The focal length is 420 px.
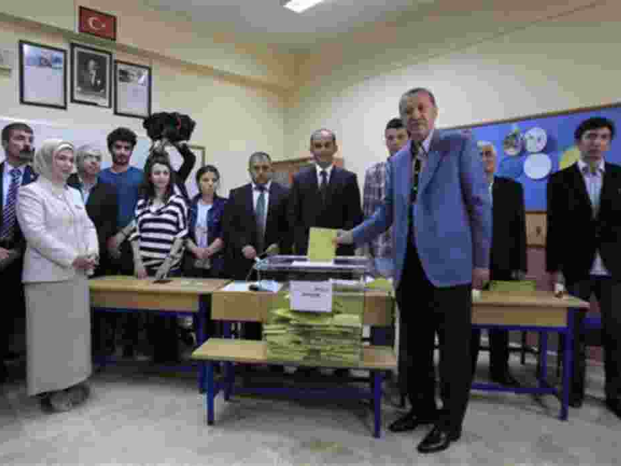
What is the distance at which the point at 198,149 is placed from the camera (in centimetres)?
571

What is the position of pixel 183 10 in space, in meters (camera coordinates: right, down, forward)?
(-1.53, -2.68, 5.08)

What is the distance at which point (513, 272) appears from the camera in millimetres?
3087

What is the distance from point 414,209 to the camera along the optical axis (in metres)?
2.10

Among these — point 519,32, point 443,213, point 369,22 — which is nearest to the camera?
point 443,213

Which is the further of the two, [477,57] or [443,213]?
[477,57]

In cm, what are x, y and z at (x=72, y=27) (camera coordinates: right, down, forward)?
(-248, -214, 440)

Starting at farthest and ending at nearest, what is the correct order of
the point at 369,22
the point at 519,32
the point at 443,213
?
1. the point at 369,22
2. the point at 519,32
3. the point at 443,213

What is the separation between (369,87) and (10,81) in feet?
13.1

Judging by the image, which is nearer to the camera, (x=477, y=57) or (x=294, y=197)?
(x=294, y=197)

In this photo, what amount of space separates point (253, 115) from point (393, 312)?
187 inches

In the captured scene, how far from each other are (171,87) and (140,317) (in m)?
3.14

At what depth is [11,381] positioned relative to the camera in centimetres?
297

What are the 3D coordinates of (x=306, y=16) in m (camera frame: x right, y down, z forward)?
(-0.05, -2.70, 5.26)

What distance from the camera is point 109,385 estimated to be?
9.55 feet

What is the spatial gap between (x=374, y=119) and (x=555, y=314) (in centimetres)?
363

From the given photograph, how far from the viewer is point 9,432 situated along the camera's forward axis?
225 centimetres

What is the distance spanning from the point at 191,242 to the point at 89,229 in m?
0.95

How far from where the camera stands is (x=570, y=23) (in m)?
3.78

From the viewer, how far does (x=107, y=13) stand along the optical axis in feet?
15.2

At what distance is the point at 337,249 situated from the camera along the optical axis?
306 centimetres

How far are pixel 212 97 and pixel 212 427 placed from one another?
4.67m

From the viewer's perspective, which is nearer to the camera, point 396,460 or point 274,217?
point 396,460
